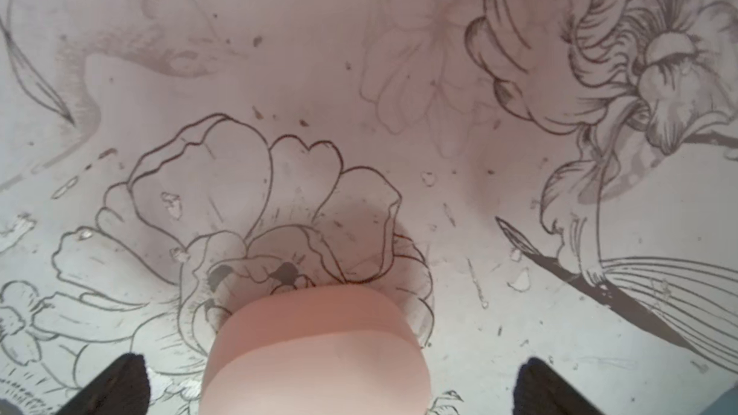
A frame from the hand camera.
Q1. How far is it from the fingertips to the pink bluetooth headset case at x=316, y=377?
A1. 0.2 in

